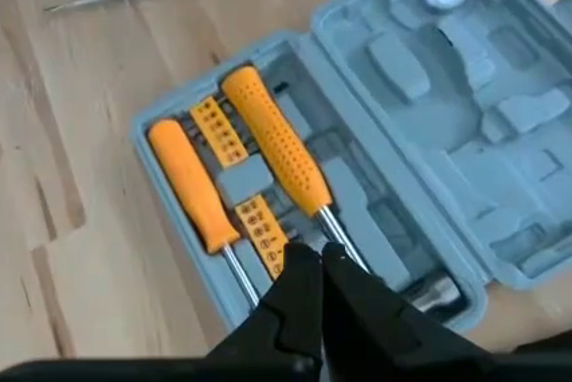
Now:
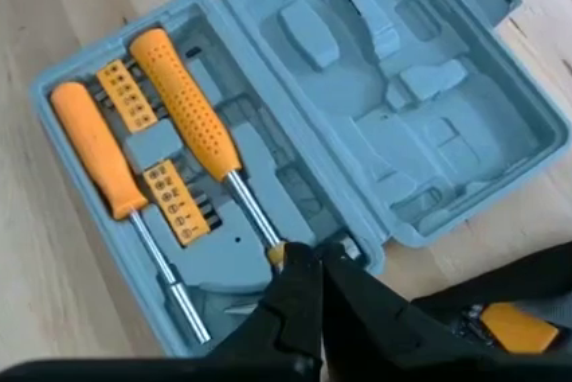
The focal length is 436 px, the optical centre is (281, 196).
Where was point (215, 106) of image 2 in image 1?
[305, 141]
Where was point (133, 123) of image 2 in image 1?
[225, 158]
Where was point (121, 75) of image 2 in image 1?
[213, 112]
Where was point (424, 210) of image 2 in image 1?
[527, 249]
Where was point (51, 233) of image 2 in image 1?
[146, 264]
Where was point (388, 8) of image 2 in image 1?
[481, 37]
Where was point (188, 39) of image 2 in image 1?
[277, 75]
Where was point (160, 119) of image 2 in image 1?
[251, 154]
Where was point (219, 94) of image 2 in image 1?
[308, 129]
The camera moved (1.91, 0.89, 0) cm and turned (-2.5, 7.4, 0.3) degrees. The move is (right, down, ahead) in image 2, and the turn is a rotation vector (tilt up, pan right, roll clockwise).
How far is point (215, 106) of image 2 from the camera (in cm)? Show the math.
Same point in image 1: (305, 141)
Lens distortion: small
Without the rotation = (305, 141) rotated by (2.5, -7.4, -0.3) degrees = (248, 121)
Disparity in x = 248 − 215 = 33 px
Pixels from centre = 248 − 281 = -33 px
Depth = (focal length × move right − pixels from centre × move ahead) ÷ disparity = (436 × 1.91 − (-33) × 0) ÷ 33 = (832.76 − 0) ÷ 33 = 832.76 ÷ 33 = 25.2 cm
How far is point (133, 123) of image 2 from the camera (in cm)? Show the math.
Same point in image 1: (225, 158)
Lens distortion: small
Without the rotation = (225, 158) rotated by (2.5, -7.4, -0.3) degrees = (166, 138)
Disparity in x = 166 − 133 = 33 px
Pixels from centre = 166 − 281 = -115 px
Depth = (focal length × move right − pixels from centre × move ahead) ÷ disparity = (436 × 1.91 − (-115) × 0) ÷ 33 = (832.76 − 0) ÷ 33 = 832.76 ÷ 33 = 25.2 cm
